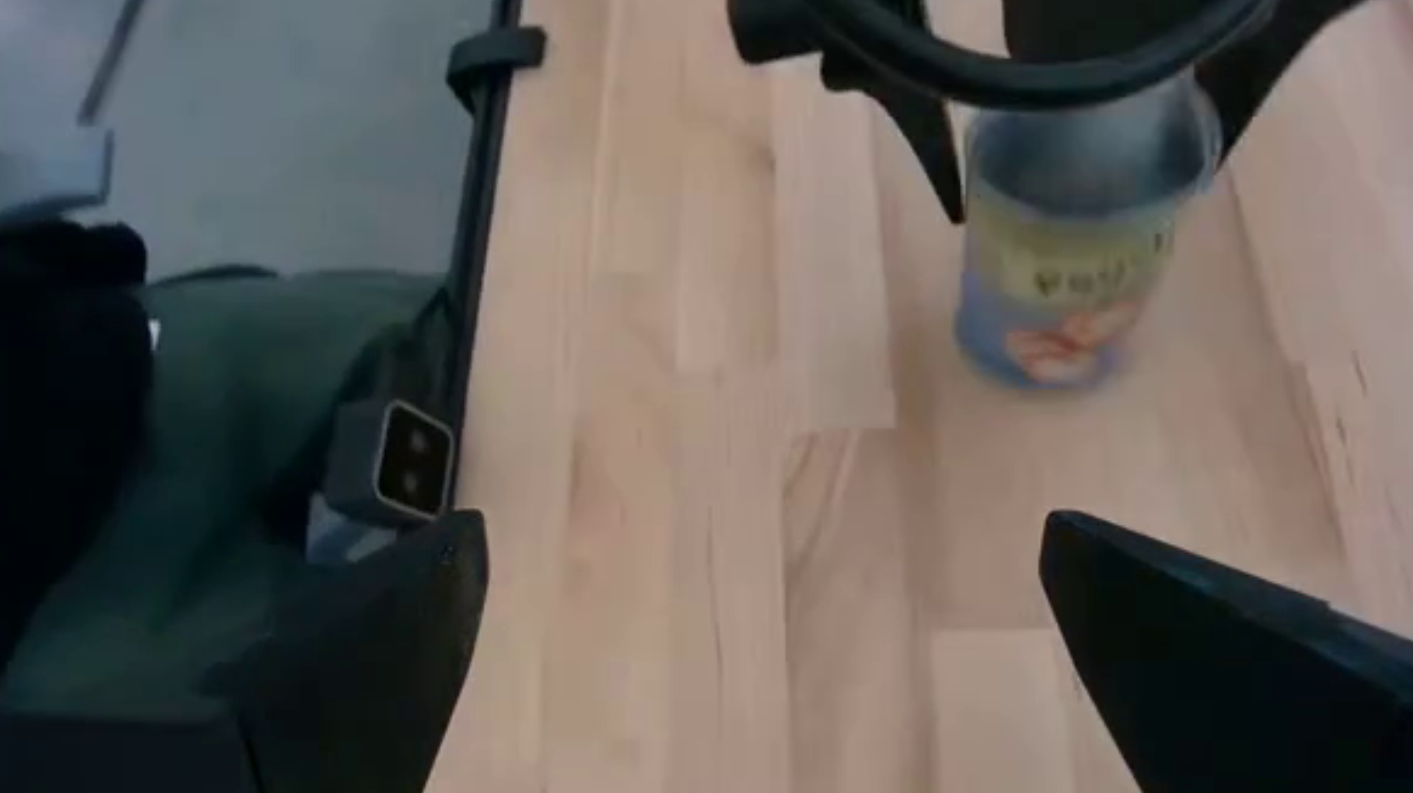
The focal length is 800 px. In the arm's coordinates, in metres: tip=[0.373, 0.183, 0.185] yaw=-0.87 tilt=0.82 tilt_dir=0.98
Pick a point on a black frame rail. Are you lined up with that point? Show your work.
Black frame rail: at (497, 71)
Going straight down, the gripper lands at: (890, 672)
Offset right in the picture ≈ -0.192 m
Offset up in the picture ≈ 0.334 m
Picture right, in the arm's axes = (cos(yaw), sin(yaw)) = (cos(-0.87), sin(-0.87)) = (0.645, -0.764)
Picture up, in the arm's axes = (-sin(yaw), cos(yaw)) = (0.764, 0.645)
Move = offset right × picture right + offset up × picture up = -0.192 × (0.645, -0.764) + 0.334 × (0.764, 0.645) = (0.131, 0.362) m
New position = tip + move = (0.373, 0.183) + (0.131, 0.362) = (0.504, 0.545) m
Distance to move = √(0.131² + 0.362²) = 0.385 m
Lined up (within 0.02 m)? 0.385 ≥ 0.02, so no
